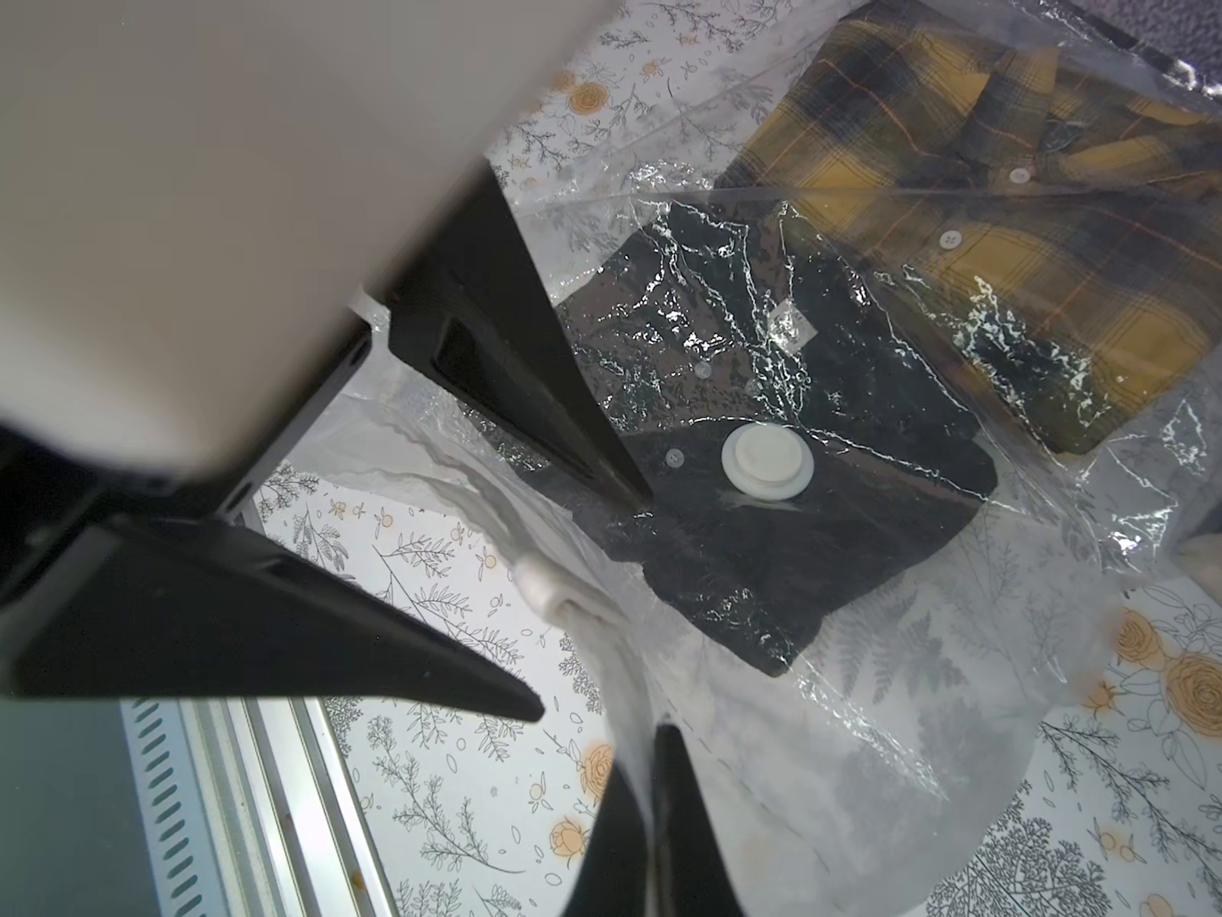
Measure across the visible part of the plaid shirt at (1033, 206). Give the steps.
True span ≈ 31.8 cm
Edges: (822, 45), (1214, 344)
Span in pixels = sqrt((1214 - 822)^2 + (344 - 45)^2) = 493 px
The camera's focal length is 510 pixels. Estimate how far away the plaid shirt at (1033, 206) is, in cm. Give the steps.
Depth = focal length * true span / span in pixels = 510 * 31.8 / 493 = 32.9 cm
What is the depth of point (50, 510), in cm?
6.2
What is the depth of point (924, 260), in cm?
33.2
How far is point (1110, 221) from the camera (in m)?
0.313
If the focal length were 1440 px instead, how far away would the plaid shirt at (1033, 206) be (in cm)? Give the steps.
Depth = focal length * true span / span in pixels = 1440 * 31.8 / 493 = 92.9 cm
